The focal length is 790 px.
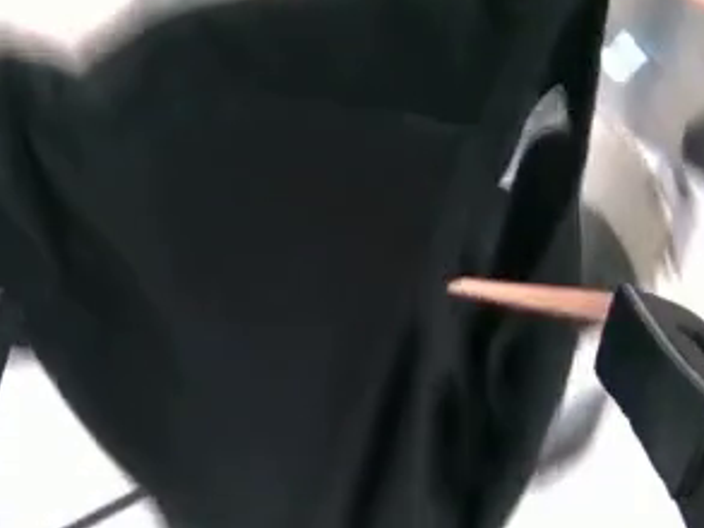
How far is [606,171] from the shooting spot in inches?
49.70

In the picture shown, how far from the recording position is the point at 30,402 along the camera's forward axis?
1398mm

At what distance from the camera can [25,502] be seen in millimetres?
1264

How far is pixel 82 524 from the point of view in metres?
1.239

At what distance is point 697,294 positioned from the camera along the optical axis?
1589 mm
